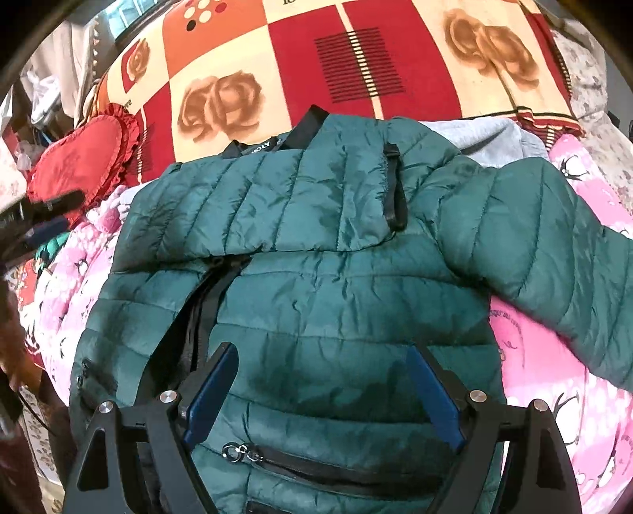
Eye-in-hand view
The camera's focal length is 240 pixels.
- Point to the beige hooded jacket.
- I can't find the beige hooded jacket in this picture.
- Let me know the depth of the spot at (x=445, y=315).
- 13.9 cm
- The spot at (x=190, y=225) vs the spot at (x=291, y=383): is the first one farther from the camera? Return a boolean.
- true
